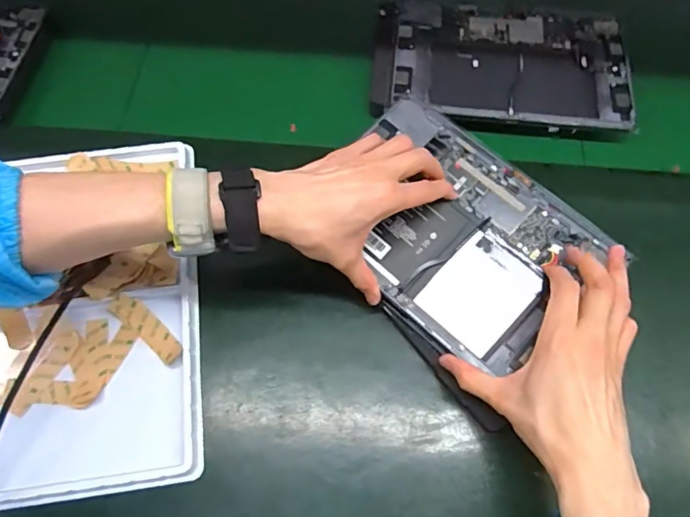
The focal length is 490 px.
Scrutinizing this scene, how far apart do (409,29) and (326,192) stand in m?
0.32

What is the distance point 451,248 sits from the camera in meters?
0.42

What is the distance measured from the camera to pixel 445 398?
0.42 m

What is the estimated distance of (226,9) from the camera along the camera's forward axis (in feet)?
2.49

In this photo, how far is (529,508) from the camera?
0.37 meters

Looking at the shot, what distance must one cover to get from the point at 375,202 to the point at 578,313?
0.557ft

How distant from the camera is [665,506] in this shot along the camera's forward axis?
38.0cm

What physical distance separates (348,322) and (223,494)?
0.18 metres

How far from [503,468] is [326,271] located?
0.23m

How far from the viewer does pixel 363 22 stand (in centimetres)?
75.7

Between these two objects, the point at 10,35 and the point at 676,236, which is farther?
the point at 10,35

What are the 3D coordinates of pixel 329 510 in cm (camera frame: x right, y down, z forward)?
(-1.2, 20.7, 39.1)

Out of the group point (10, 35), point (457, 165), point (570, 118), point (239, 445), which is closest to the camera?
point (239, 445)

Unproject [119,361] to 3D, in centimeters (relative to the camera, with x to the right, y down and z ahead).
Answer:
(-20.0, 9.2, 43.4)

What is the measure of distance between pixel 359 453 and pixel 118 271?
0.891 feet

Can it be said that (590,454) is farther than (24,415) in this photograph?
No

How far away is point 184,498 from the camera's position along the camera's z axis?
1.279ft

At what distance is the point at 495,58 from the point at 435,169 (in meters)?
0.23

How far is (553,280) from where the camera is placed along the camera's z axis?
37.5 centimetres

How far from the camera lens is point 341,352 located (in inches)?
17.28

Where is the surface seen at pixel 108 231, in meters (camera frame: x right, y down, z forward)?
(-0.149, -0.017, 0.313)

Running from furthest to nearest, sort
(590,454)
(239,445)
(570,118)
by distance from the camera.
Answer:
1. (570,118)
2. (239,445)
3. (590,454)

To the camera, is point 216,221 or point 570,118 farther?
point 570,118
